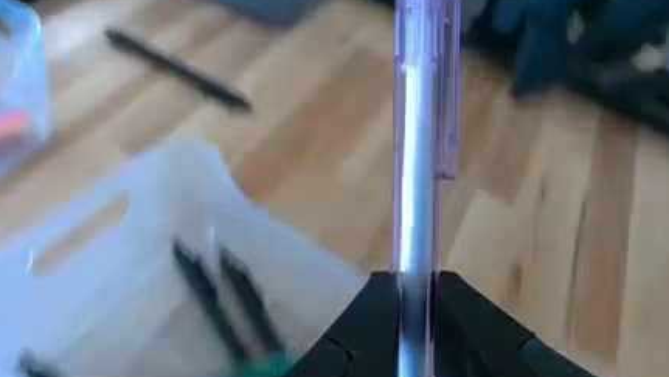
Is the pale purple pen located at (422, 148) located more distant from the camera compared to pixel (593, 132)? Answer yes or no. -> No.
Is pixel (326, 354) located more distant from the camera compared to pixel (506, 249)? Answer yes or no. -> No.
Is pixel (435, 312) located more distant from the camera compared to pixel (20, 190)? Answer yes or no. -> No.
Is pixel (641, 244) located more distant from the camera compared to pixel (526, 110)? Answer yes or no. -> No.
